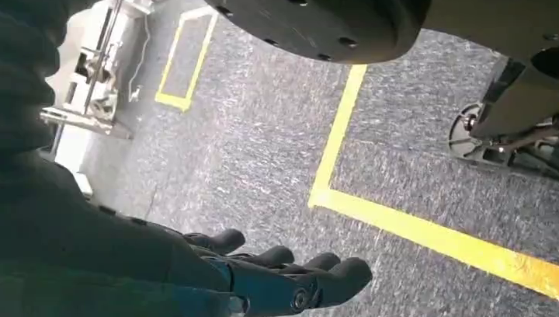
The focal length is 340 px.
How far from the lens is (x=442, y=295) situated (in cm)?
44.9

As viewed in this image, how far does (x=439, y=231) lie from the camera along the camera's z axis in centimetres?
47.6

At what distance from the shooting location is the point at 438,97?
531mm

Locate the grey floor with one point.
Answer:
(259, 156)

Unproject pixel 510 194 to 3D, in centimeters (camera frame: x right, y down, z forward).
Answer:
(29.5, 4.6, 42.5)

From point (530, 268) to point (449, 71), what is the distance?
29.9 centimetres

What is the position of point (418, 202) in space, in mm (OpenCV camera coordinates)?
(211, 67, 510)

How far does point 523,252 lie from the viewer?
1.307 feet

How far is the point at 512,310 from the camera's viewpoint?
390mm

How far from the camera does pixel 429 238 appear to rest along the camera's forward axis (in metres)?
0.483

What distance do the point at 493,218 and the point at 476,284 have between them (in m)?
0.088

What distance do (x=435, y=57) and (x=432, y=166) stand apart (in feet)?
0.605

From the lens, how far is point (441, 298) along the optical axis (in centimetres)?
44.9

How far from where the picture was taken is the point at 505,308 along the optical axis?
396 millimetres
